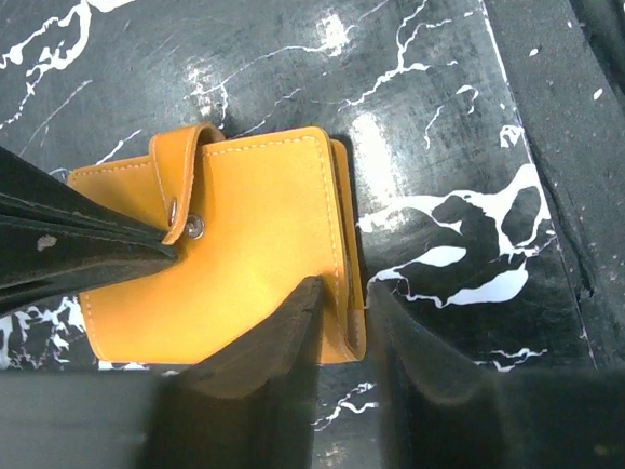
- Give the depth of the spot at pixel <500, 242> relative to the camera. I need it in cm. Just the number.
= 14.2
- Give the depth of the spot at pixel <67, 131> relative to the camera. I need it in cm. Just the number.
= 19.7
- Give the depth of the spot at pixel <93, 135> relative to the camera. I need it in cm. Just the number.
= 19.3
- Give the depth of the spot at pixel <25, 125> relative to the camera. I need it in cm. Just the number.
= 20.5
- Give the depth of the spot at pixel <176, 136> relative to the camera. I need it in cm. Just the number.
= 15.2
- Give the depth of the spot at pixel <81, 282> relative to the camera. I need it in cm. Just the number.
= 15.1
